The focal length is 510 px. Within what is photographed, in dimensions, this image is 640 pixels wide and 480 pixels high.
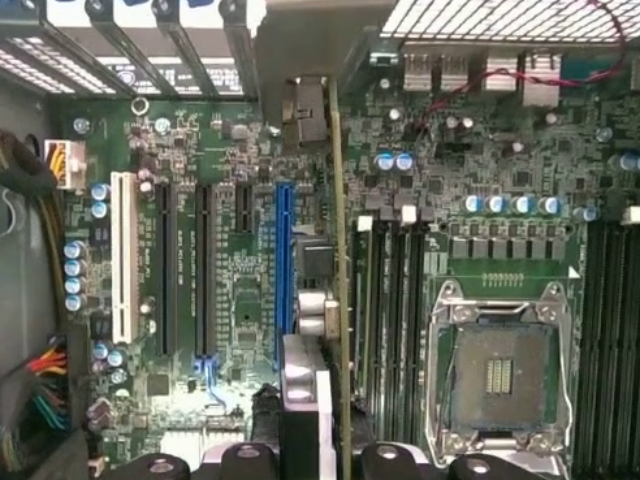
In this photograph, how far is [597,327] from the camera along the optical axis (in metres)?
0.281

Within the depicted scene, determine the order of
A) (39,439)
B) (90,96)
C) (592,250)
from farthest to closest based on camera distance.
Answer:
1. (592,250)
2. (90,96)
3. (39,439)

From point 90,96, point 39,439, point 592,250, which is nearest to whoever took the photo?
point 39,439

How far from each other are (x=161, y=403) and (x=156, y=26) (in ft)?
0.627

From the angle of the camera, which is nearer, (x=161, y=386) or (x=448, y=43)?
(x=448, y=43)

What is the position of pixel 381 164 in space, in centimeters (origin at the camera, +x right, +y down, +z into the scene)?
(3.0, -3.7, 25.9)

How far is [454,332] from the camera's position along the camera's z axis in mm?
275

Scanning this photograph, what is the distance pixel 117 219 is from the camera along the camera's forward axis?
247 mm

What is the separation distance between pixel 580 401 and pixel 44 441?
0.272m

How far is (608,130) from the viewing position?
27.5cm

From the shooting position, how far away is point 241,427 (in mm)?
269

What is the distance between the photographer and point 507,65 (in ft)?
0.793

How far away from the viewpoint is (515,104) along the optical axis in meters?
0.268

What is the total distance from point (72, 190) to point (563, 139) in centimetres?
25.6

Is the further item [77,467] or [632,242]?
[632,242]

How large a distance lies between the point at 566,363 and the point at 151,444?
0.227 m

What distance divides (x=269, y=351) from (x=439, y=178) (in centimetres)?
12.6

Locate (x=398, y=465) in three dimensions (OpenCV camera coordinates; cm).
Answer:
(1.6, 4.5, 10.2)

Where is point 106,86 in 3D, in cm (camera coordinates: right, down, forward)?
(-9.9, -7.1, 23.1)

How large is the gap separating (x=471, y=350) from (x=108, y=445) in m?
0.201

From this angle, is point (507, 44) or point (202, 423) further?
point (202, 423)

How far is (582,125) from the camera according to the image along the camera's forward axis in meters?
0.276

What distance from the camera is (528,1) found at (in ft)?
0.616
